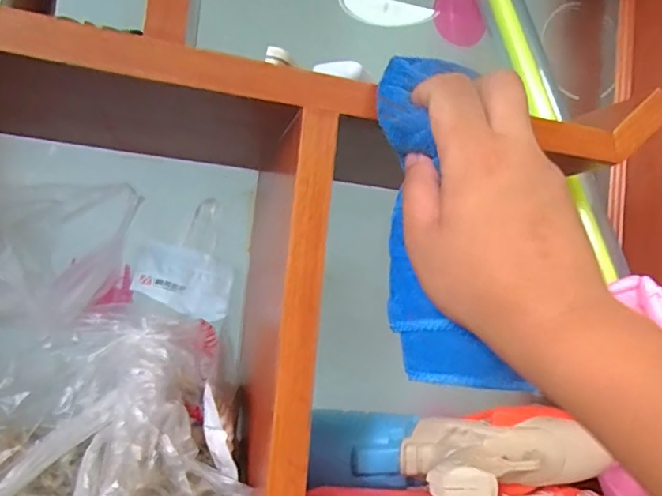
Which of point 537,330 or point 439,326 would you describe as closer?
point 537,330

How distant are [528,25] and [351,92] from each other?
0.33 m

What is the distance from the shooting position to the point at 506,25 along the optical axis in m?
0.53

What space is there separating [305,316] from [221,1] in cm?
36.0

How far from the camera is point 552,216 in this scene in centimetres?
22.2

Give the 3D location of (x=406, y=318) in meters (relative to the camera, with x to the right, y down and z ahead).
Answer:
(0.040, 0.038, 0.268)

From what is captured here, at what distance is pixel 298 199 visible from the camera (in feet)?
0.95

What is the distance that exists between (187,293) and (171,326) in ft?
0.22

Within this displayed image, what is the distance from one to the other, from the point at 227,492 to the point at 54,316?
6.99 inches

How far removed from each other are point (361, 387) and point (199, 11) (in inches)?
16.15

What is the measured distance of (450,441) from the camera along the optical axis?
431mm

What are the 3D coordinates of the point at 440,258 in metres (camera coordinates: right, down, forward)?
(0.051, 0.005, 0.234)

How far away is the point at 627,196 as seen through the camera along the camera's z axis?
584mm

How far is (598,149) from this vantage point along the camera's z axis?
1.126 ft

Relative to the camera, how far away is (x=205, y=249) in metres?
0.46

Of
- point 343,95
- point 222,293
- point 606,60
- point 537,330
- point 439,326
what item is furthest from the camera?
point 606,60

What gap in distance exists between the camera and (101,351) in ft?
1.19

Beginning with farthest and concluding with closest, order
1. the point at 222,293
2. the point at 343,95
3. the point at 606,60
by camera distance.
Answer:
the point at 606,60 → the point at 222,293 → the point at 343,95

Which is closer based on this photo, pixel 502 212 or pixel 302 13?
pixel 502 212

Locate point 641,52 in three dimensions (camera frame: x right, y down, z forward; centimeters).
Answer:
(36.4, -22.9, 59.3)

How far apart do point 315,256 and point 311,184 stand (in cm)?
4.1

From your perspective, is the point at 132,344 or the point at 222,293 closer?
the point at 132,344

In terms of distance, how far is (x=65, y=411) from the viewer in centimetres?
32.4
